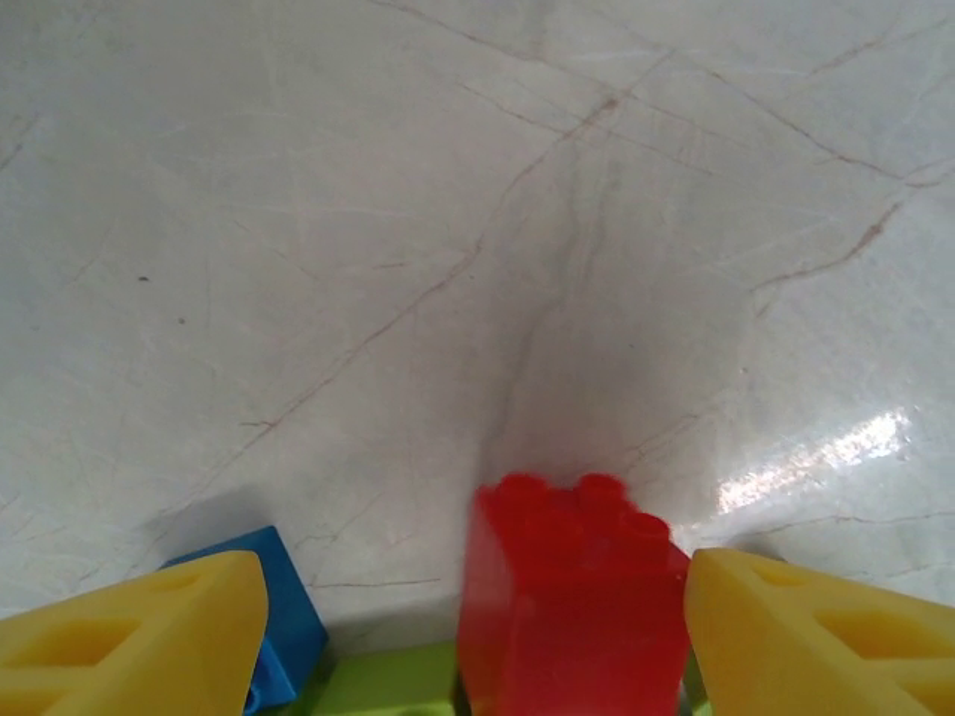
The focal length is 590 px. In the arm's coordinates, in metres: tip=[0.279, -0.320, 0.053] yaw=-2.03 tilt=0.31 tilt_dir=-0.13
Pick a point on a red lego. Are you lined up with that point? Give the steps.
Red lego: at (575, 597)
Spot straight below the gripper: (480, 543)
Gap right in the picture ≈ 0.016 m
Gap up in the picture ≈ -0.001 m
Picture right, in the arm's axes = (cos(yaw), sin(yaw)) = (cos(-2.03), sin(-2.03)) = (-0.443, -0.896)
Picture up, in the arm's axes = (-sin(yaw), cos(yaw)) = (0.896, -0.443)
Move = gap right × picture right + gap up × picture up = 0.016 × (-0.443, -0.896) + (-0.001) × (0.896, -0.443) = (-0.008, -0.014) m
Goal = tip + move = (0.279, -0.320) + (-0.008, -0.014) = (0.271, -0.334) m
Length of the move = √((-0.008)² + (-0.014)²) = 0.016 m
Lined up (within 0.02 m)? 0.016 < 0.02, so yes
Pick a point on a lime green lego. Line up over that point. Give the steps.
Lime green lego: at (382, 683)
Spot straight below the gripper: (480, 543)
Gap right in the picture ≈ -0.022 m
Gap up in the picture ≈ -0.040 m
Picture right, in the arm's axes = (cos(yaw), sin(yaw)) = (cos(-2.03), sin(-2.03)) = (-0.443, -0.896)
Picture up, in the arm's axes = (-sin(yaw), cos(yaw)) = (0.896, -0.443)
Move = gap right × picture right + gap up × picture up = -0.022 × (-0.443, -0.896) + (-0.040) × (0.896, -0.443) = (-0.026, 0.037) m
Goal = tip + move = (0.279, -0.320) + (-0.026, 0.037) = (0.253, -0.283) m
Length of the move = √((-0.026)² + 0.037²) = 0.045 m
Lined up before the move (within 0.02 m)? 0.045 ≥ 0.02, so no
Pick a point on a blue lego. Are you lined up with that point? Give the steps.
Blue lego: at (284, 612)
Spot straight below the gripper: (480, 543)
Gap right in the picture ≈ -0.044 m
Gap up in the picture ≈ -0.025 m
Picture right, in the arm's axes = (cos(yaw), sin(yaw)) = (cos(-2.03), sin(-2.03)) = (-0.443, -0.896)
Picture up, in the arm's axes = (-sin(yaw), cos(yaw)) = (0.896, -0.443)
Move = gap right × picture right + gap up × picture up = -0.044 × (-0.443, -0.896) + (-0.025) × (0.896, -0.443) = (-0.003, 0.050) m
Goal = tip + move = (0.279, -0.320) + (-0.003, 0.050) = (0.276, -0.270) m
Length of the move = √((-0.003)² + 0.050²) = 0.050 m
Lined up (within 0.02 m)? 0.050 ≥ 0.02, so no
